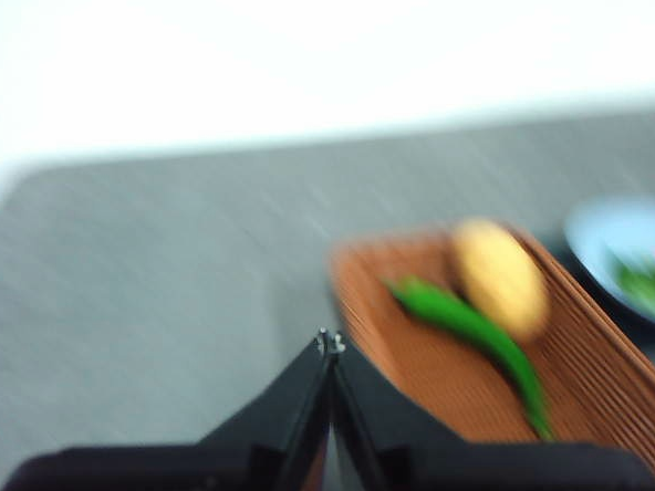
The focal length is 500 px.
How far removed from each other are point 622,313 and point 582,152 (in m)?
0.34

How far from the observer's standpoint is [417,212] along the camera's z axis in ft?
2.00

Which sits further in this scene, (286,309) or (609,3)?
(609,3)

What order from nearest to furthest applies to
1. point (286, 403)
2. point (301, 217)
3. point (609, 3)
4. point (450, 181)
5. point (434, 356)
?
point (286, 403) < point (434, 356) < point (301, 217) < point (450, 181) < point (609, 3)

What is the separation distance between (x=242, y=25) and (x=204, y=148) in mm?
186

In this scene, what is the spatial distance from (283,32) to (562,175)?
427mm

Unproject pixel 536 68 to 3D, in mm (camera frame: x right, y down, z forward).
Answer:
(335, -285, 809)

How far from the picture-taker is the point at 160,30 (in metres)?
0.68

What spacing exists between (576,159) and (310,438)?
0.71 metres

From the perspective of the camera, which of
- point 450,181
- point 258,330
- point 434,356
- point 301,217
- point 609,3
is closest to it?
point 434,356

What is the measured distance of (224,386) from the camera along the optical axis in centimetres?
41.0

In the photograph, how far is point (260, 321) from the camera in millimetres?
469

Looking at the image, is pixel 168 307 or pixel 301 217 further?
pixel 301 217

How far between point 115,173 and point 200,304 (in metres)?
0.33

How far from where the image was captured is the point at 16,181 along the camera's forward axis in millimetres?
711

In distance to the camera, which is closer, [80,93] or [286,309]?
[286,309]

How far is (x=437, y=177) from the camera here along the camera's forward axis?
678mm

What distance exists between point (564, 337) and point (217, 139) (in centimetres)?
57.1

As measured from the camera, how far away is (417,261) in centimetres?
46.8

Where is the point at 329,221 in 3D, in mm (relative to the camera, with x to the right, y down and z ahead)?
(2, -29, 603)

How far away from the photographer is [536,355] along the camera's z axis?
41.4 cm

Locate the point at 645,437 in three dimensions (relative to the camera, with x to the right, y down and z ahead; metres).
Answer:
(0.206, 0.125, 0.325)

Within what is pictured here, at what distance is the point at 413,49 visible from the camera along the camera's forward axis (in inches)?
29.67
